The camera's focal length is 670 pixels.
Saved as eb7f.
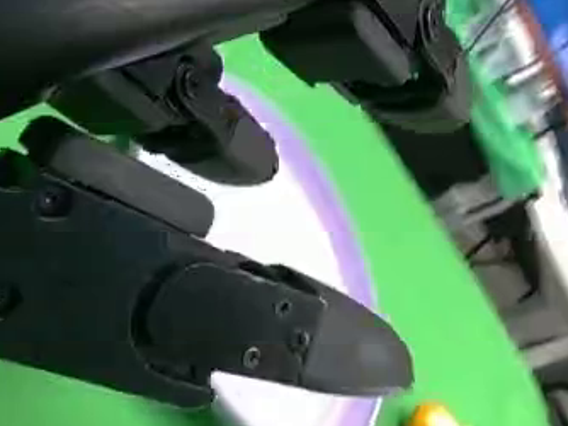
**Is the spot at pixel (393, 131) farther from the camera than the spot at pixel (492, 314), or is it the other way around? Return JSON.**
{"estimate": "spot at pixel (393, 131)"}

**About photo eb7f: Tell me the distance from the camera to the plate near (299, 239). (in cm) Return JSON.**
{"estimate_cm": 39.6}

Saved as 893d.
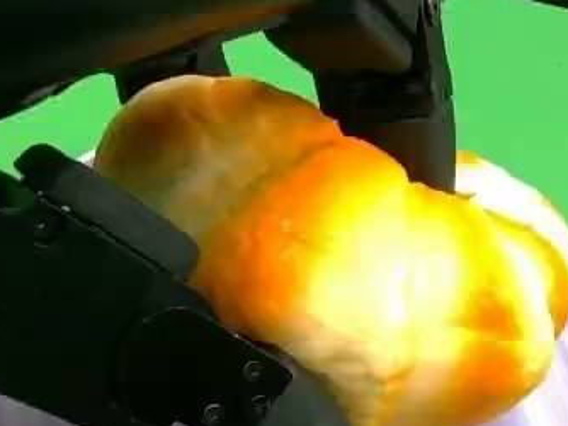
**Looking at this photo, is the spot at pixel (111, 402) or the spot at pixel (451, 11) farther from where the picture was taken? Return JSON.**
{"estimate": "spot at pixel (451, 11)"}

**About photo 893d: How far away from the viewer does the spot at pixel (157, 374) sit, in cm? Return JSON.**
{"estimate_cm": 9.3}

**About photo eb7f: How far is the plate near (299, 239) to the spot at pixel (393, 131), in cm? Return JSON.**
{"estimate_cm": 69.3}

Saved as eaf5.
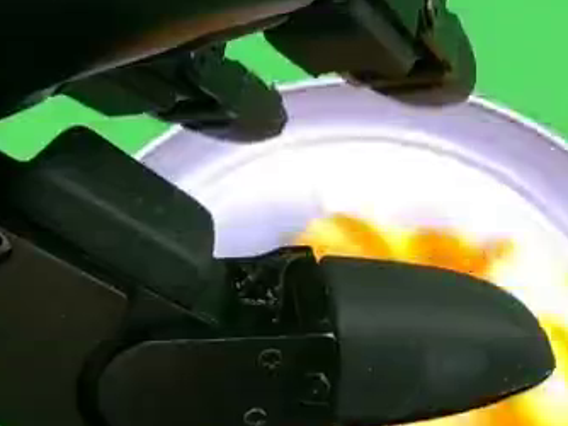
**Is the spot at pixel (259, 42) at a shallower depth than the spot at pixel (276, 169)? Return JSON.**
{"estimate": false}

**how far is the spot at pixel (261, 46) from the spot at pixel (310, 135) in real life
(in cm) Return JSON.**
{"estimate_cm": 8.5}

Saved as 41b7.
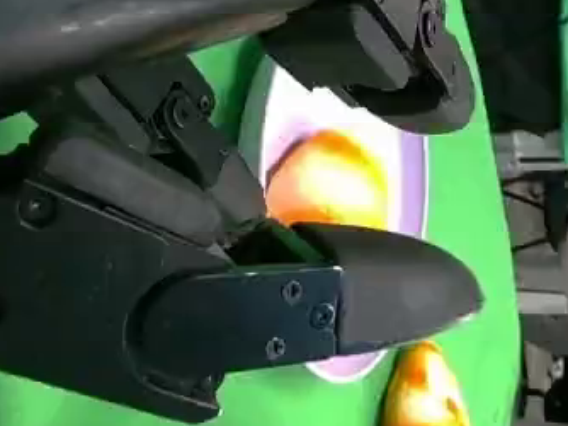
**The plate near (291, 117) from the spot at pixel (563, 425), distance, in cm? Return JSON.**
{"estimate_cm": 317.4}

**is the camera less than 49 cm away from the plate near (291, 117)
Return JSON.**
{"estimate": true}

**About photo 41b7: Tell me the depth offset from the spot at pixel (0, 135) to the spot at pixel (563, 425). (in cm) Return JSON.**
{"estimate_cm": 284.9}

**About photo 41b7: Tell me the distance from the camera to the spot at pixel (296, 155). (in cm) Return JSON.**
{"estimate_cm": 30.8}

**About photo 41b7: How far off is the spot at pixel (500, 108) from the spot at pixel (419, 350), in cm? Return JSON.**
{"estimate_cm": 72.3}

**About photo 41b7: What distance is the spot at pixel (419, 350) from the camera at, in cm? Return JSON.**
{"estimate_cm": 45.0}

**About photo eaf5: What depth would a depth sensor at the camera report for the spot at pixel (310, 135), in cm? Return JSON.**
{"estimate_cm": 27.0}

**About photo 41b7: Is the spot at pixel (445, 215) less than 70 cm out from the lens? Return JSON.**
{"estimate": true}

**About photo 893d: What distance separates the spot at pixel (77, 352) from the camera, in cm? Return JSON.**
{"estimate_cm": 8.8}

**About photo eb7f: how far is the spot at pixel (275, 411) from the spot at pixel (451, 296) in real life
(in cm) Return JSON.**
{"estimate_cm": 40.4}

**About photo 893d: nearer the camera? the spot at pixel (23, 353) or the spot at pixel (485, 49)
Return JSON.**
{"estimate": "spot at pixel (23, 353)"}

